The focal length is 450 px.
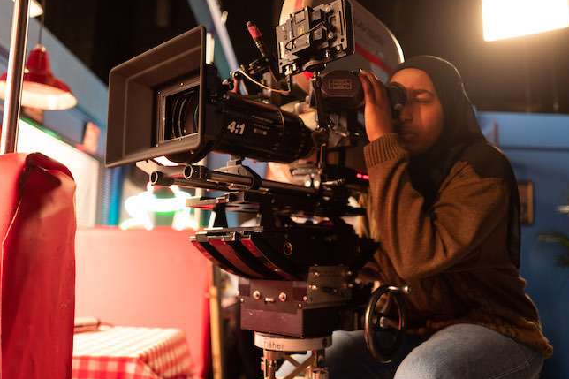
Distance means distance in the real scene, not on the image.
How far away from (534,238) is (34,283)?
4.74 metres

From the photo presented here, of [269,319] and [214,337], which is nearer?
[269,319]

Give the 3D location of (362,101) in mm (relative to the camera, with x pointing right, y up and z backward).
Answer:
(175, 198, -1013)

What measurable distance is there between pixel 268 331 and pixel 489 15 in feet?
5.82

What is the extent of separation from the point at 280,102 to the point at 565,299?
14.4 ft

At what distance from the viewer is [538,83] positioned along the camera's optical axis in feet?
18.4

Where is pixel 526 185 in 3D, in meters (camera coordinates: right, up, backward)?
(2.46, 0.04, -4.57)

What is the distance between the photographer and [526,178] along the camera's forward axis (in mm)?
4625

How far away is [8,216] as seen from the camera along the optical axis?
0.73 m

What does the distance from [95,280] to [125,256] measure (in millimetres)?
164

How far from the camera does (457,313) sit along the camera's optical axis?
1.06m

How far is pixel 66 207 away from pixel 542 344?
1.04 meters

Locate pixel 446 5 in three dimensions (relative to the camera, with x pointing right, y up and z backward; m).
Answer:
(0.74, 0.84, -2.06)

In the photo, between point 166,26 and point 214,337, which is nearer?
point 214,337

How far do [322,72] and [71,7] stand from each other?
170 inches

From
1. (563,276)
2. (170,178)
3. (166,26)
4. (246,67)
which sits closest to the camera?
(170,178)

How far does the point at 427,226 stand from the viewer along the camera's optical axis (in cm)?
95

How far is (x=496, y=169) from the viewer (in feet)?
3.43

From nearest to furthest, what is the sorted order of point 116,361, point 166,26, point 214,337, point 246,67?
point 246,67, point 116,361, point 214,337, point 166,26

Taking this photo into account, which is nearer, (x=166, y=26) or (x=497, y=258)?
(x=497, y=258)

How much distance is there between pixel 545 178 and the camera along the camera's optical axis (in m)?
4.61

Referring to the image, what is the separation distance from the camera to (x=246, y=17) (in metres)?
2.30

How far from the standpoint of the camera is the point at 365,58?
4.82 feet
